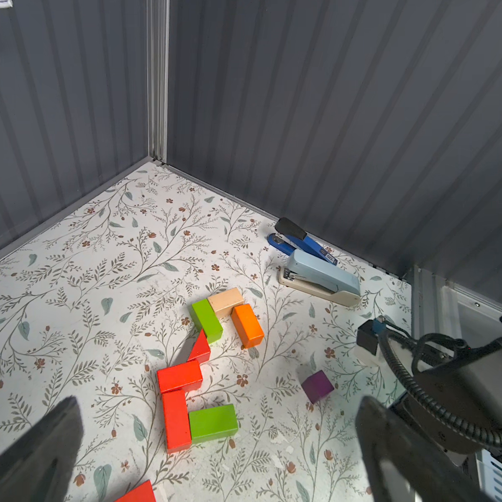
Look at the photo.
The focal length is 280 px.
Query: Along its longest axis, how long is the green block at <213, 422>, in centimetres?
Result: 5.9 centimeters
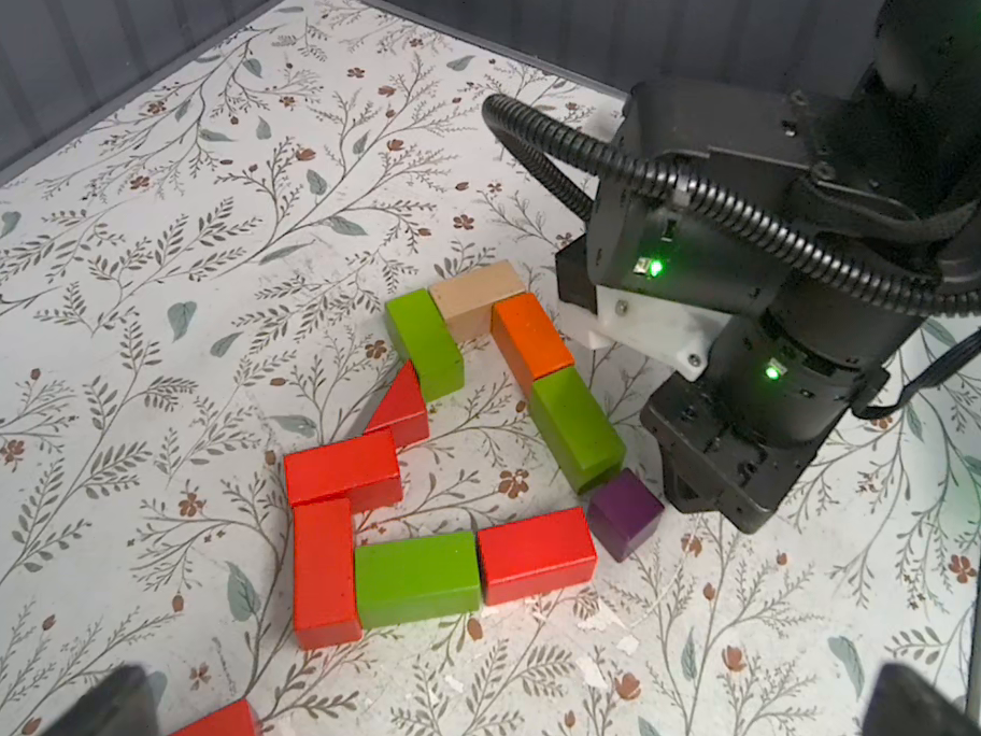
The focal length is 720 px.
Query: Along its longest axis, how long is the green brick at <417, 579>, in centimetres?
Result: 6.0 centimeters
